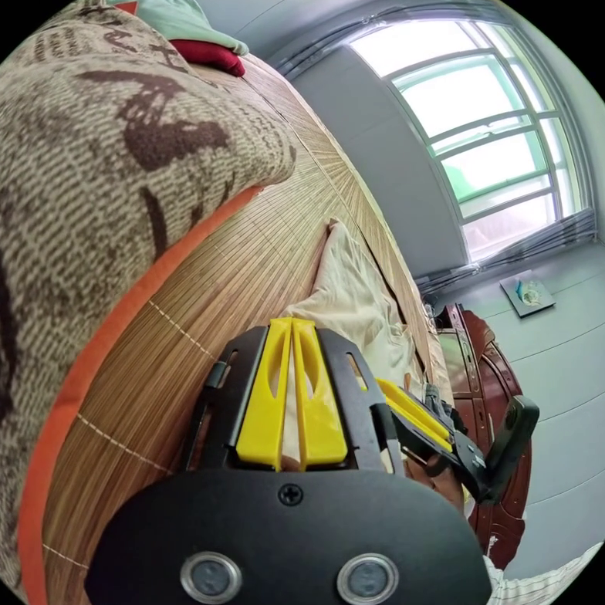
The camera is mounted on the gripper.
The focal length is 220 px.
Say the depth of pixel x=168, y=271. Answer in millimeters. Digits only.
115
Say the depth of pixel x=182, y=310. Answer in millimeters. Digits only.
130
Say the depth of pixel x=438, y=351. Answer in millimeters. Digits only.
1550
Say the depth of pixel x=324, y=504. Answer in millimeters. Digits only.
39
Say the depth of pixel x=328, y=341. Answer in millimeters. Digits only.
105
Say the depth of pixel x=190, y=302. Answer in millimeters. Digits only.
136
